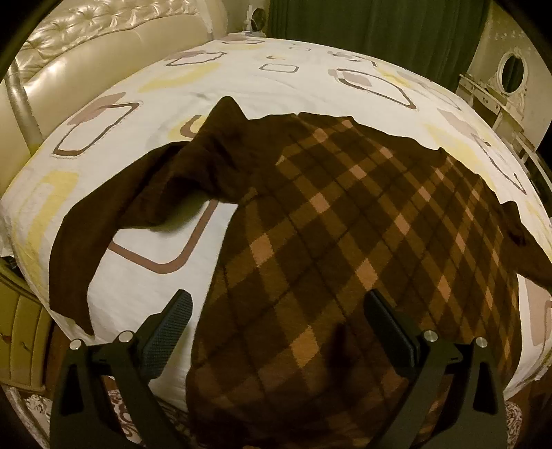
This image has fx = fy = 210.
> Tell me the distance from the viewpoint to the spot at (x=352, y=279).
Roughly 13.6 centimeters.
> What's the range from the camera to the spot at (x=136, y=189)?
The spot at (x=136, y=189) sits about 16.3 centimeters away.
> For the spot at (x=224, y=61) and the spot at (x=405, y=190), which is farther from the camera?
The spot at (x=224, y=61) is farther.
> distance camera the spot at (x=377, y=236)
15.7 centimeters from the camera.
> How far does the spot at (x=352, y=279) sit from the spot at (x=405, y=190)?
roughly 12.5 centimeters
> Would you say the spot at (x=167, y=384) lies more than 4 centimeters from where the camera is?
yep
